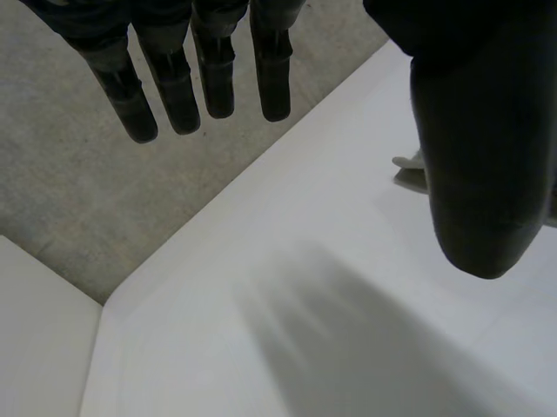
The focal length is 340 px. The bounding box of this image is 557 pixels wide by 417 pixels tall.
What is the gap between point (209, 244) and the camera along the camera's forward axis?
0.504 metres

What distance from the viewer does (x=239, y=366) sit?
27.7 cm

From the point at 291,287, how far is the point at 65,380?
0.318m

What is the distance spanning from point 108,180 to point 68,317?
230mm

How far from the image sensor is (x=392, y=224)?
0.945 feet

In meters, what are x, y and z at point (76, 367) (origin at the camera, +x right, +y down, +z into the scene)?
(-0.264, 0.204, 0.440)

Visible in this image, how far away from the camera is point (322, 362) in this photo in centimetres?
23.0

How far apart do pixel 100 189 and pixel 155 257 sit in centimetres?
15.1

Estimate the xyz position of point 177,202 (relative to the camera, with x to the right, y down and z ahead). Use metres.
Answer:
(-0.192, -0.016, 0.641)

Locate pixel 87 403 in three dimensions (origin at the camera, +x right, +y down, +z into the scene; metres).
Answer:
(-0.222, 0.223, 0.391)

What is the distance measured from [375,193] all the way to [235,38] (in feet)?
1.416

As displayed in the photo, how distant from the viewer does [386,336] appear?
215 millimetres

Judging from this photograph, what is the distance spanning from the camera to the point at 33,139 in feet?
1.757

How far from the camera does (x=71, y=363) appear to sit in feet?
1.444

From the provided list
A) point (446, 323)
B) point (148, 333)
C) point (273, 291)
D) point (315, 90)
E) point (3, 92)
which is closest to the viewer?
point (446, 323)

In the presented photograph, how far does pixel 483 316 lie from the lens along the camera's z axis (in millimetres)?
188

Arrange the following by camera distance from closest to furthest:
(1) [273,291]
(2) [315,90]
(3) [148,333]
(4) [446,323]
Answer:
1. (4) [446,323]
2. (1) [273,291]
3. (3) [148,333]
4. (2) [315,90]

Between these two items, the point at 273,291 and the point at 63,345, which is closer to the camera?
the point at 273,291

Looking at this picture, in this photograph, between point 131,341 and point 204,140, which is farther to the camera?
point 204,140

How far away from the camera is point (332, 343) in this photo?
0.237 m

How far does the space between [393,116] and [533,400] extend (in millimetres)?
359

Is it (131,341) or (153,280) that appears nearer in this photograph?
(131,341)

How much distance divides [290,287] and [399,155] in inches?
7.09
